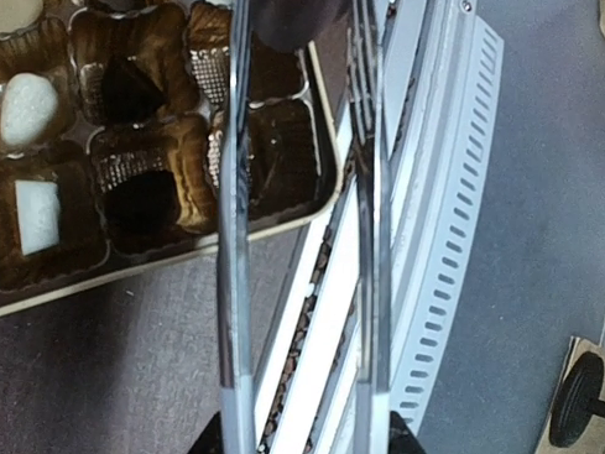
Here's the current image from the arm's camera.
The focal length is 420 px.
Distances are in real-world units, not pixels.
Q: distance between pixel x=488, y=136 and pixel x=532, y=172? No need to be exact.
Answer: 7 cm
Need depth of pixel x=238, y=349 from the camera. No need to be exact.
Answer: 7 cm
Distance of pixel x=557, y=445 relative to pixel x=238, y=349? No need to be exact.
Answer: 46 cm
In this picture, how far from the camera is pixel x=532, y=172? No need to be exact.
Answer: 31 cm
